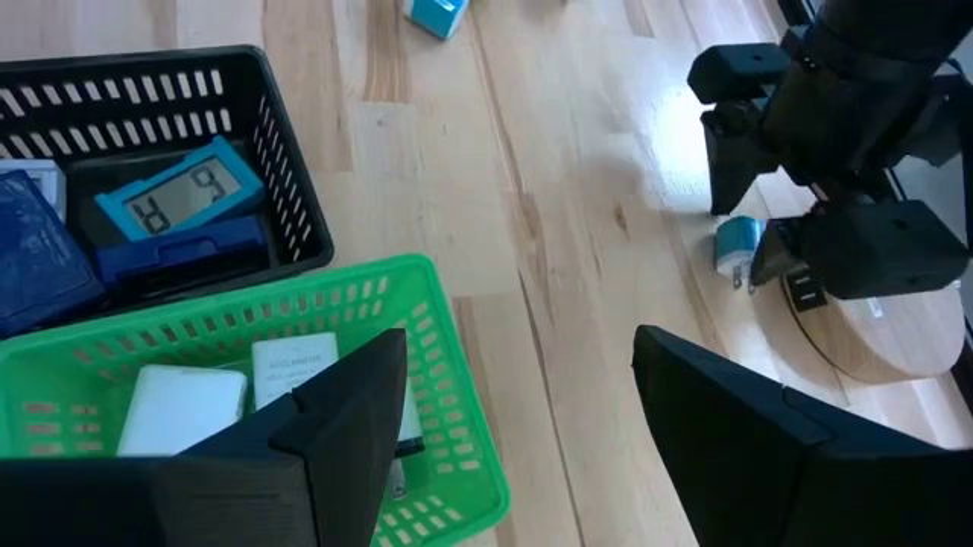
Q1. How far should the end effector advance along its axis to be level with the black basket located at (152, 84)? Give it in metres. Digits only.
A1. 0.135

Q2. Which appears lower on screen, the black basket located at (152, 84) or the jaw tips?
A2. The jaw tips.

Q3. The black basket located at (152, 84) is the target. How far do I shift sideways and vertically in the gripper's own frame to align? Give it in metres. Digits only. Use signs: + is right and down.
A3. -0.157, -0.056

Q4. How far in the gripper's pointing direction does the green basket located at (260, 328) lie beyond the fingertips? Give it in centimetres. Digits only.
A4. 9.0

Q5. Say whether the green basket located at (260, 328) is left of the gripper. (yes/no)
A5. Yes.

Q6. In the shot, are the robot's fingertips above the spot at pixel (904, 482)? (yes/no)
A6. Yes.

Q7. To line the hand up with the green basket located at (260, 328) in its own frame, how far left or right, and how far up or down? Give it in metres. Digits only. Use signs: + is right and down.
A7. -0.105, 0.041

